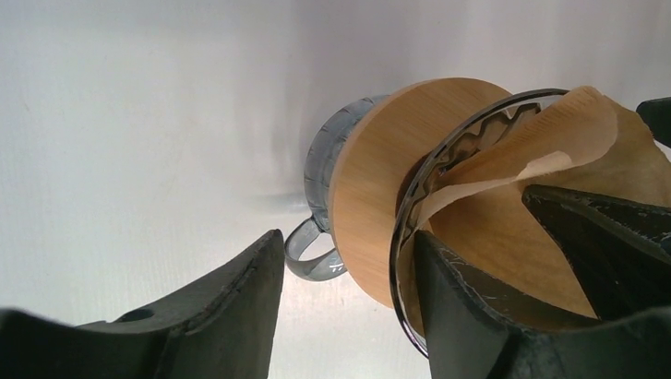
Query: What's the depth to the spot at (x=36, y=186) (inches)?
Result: Depth: 9.6 in.
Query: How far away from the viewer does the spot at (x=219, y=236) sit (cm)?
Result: About 27.7 cm from the camera.
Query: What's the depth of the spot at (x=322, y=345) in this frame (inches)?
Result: Depth: 12.5 in.
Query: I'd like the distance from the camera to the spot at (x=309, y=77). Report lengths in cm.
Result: Maybe 26.6 cm.
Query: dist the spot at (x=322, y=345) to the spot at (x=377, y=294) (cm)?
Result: 14.6 cm or so.
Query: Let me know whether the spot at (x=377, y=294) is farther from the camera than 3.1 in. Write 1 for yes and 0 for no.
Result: 1
